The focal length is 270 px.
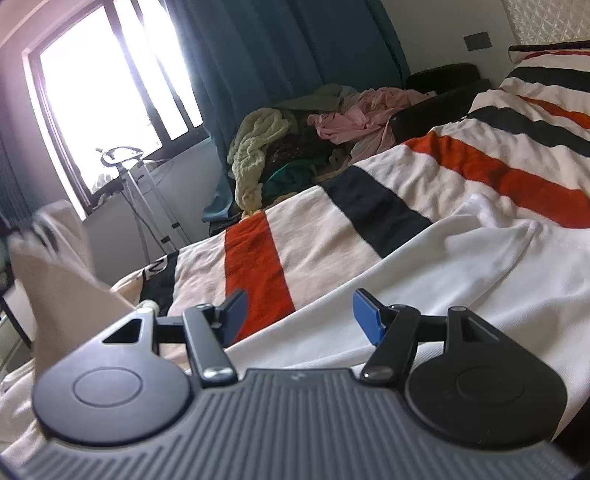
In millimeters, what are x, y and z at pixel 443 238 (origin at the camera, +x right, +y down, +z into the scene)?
(158, 8, 279)

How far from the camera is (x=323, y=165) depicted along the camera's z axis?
1201 mm

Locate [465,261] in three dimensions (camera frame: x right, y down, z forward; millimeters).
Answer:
(169, 32, 247)

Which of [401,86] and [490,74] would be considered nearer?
[490,74]

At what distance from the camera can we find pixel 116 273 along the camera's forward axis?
1511 mm

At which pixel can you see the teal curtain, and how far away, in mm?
[280,48], 1360 mm

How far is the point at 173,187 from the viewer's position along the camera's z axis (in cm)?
149.2

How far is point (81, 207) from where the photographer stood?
1.427 m

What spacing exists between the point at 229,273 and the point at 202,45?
57.32 inches

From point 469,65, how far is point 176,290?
5.393ft

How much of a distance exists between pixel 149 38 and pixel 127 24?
0.842ft

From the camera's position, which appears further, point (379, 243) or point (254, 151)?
point (254, 151)

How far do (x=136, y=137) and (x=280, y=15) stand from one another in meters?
1.190

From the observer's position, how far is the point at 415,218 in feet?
1.169

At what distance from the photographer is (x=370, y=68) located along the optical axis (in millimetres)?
1532

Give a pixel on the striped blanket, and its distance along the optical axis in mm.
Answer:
(369, 207), 421 mm

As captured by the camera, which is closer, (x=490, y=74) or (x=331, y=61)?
(x=490, y=74)

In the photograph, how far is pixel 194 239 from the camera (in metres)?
1.562

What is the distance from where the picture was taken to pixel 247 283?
15.22 inches
